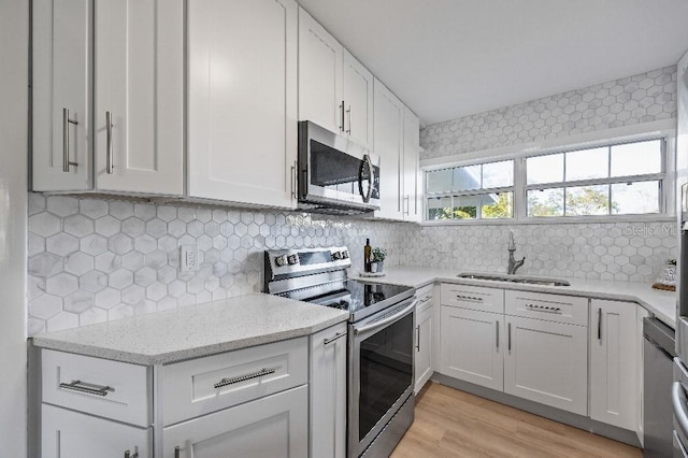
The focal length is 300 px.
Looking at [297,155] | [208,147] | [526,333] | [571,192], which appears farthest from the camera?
[571,192]

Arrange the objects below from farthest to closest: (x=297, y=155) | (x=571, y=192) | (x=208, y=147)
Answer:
(x=571, y=192) → (x=297, y=155) → (x=208, y=147)

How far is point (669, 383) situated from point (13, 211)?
2.56 meters

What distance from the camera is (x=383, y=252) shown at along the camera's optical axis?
2.62 meters

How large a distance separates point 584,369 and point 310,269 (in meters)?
1.90

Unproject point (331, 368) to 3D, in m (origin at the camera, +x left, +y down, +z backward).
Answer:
(0.05, 0.59, -1.25)

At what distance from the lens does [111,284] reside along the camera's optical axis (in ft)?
3.84

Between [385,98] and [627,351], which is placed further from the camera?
[385,98]

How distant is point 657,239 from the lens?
2145 mm

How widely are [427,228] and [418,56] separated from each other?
67.9 inches

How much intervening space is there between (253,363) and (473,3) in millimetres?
1976

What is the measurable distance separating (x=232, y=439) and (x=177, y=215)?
958 millimetres

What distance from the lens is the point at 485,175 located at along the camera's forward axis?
2990 mm

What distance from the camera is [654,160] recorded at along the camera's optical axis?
224cm

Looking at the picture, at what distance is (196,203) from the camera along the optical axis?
4.59 ft

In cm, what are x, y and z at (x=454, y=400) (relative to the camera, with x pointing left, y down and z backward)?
(-85, 133, -229)

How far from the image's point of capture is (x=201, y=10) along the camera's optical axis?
1106 millimetres

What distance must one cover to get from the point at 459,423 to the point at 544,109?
262cm

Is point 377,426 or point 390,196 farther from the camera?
point 390,196

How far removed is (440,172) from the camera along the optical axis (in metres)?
3.29

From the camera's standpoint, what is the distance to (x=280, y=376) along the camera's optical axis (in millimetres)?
1065

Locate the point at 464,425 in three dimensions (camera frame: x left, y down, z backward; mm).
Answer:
(-813, 1319, -1984)

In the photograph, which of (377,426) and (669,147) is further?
(669,147)
